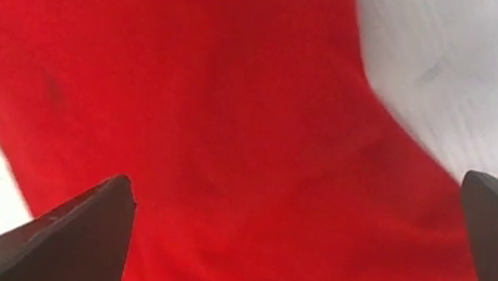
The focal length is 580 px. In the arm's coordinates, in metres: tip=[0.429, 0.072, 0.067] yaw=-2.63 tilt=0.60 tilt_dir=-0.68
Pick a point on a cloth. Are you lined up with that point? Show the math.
Cloth: pixel (167, 42)
Where the gripper would land if it went straight down: (335, 125)
Offset right in the picture ≈ -0.059 m
Offset up in the picture ≈ 0.026 m
Picture right, in the arm's axes = (cos(yaw), sin(yaw)) = (cos(-2.63), sin(-2.63)) = (-0.872, -0.490)
Picture up, in the arm's axes = (-sin(yaw), cos(yaw)) = (0.490, -0.872)
Move = offset right × picture right + offset up × picture up = -0.059 × (-0.872, -0.490) + 0.026 × (0.490, -0.872) = (0.064, 0.006) m
New position = tip + move = (0.429, 0.072) + (0.064, 0.006) = (0.493, 0.078) m
Length of the move = √(0.064² + 0.006²) = 0.064 m
Lined up (within 0.02 m)? 0.064 ≥ 0.02, so no
